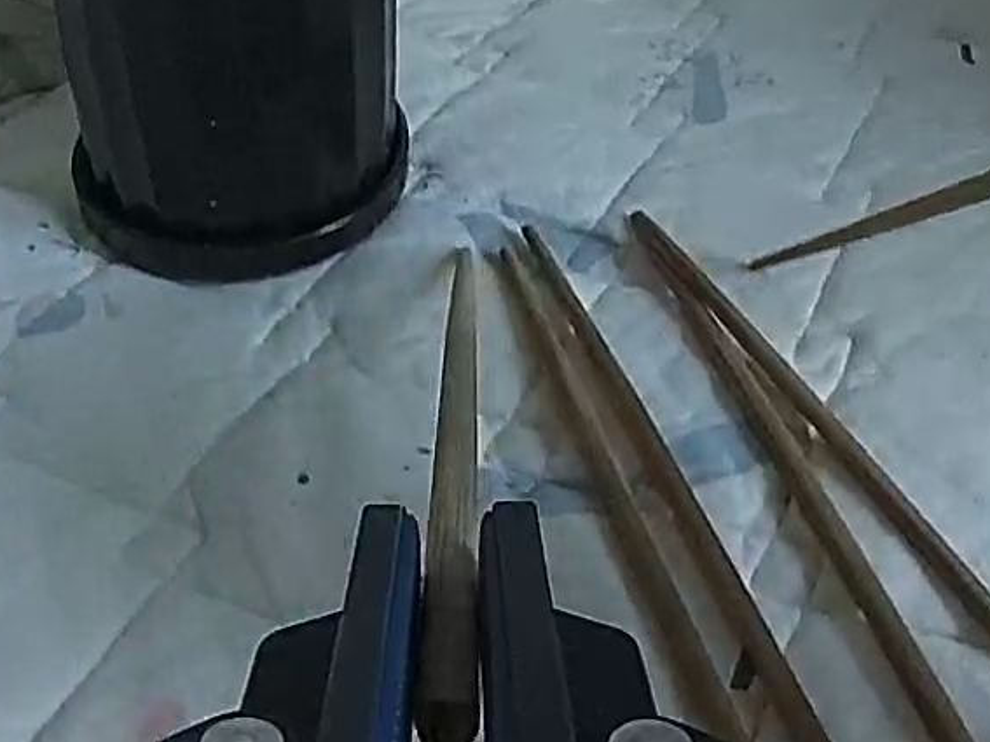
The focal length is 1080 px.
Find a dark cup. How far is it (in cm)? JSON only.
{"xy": [238, 68], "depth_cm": 28.1}
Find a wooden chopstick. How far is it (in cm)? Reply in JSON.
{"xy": [674, 257], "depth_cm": 32.1}
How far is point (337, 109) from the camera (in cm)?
30.7
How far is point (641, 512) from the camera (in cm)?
25.8
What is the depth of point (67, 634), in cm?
22.7
